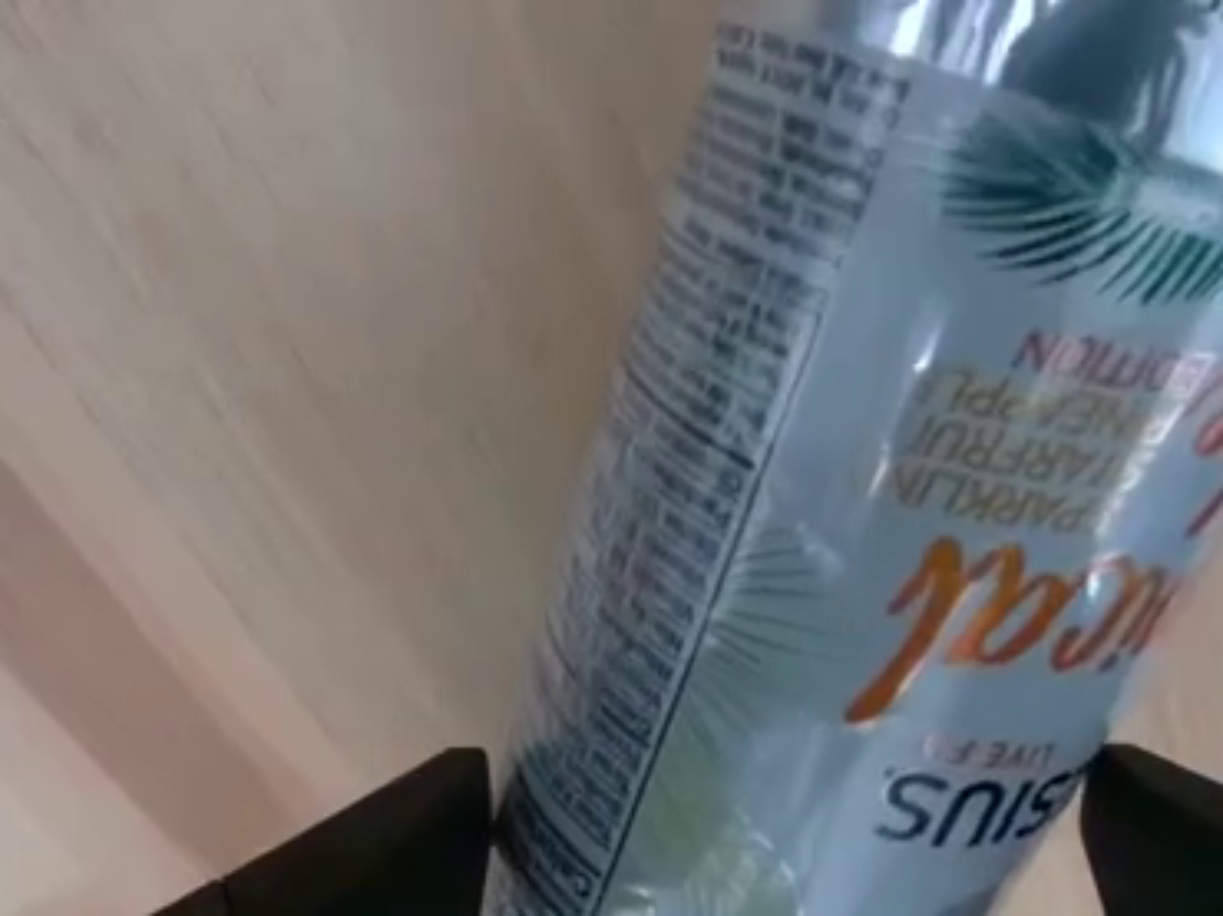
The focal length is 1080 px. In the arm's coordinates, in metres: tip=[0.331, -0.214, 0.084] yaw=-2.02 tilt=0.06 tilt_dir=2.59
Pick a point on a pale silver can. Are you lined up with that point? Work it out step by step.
Pale silver can: pixel (973, 563)
Going straight down, the gripper lands at: (803, 782)
Error right in the picture ≈ 0.011 m
Error up in the picture ≈ 0.031 m
Picture right, in the arm's axes = (cos(yaw), sin(yaw)) = (cos(-2.02), sin(-2.02)) = (-0.434, -0.901)
Picture up, in the arm's axes = (-sin(yaw), cos(yaw)) = (0.901, -0.434)
Move = error right × picture right + error up × picture up = 0.011 × (-0.434, -0.901) + 0.031 × (0.901, -0.434) = (0.023, -0.023) m
Target = tip + move = (0.331, -0.214) + (0.023, -0.023) = (0.354, -0.237) m
Length of the move = √(0.023² + (-0.023)²) = 0.033 m
Lined up (within 0.02 m)? 0.033 ≥ 0.02, so no
